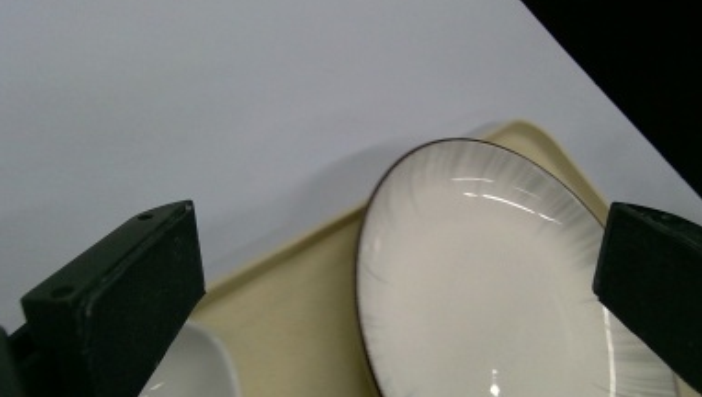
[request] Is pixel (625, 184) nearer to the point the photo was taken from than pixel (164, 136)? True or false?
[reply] false
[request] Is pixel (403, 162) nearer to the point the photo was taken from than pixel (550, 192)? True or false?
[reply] true
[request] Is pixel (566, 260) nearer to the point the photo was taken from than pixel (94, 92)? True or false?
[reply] false
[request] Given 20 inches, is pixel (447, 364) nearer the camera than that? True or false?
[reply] true
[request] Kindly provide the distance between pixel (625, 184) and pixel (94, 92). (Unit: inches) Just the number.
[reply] 15.3
